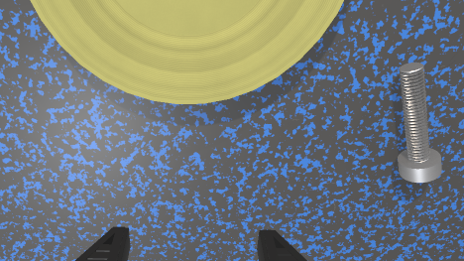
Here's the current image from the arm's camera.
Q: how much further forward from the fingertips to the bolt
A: ~16.9 centimeters
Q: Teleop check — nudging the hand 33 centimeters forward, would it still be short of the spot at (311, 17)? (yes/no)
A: no
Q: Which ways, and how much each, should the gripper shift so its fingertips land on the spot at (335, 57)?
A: 10.3 centimeters to the right / 0.5 centimeters up / 19.0 centimeters forward
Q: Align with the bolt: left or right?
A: right
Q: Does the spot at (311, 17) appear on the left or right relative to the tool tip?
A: right
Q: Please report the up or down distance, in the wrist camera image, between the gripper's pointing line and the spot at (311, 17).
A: 3.7 centimeters up
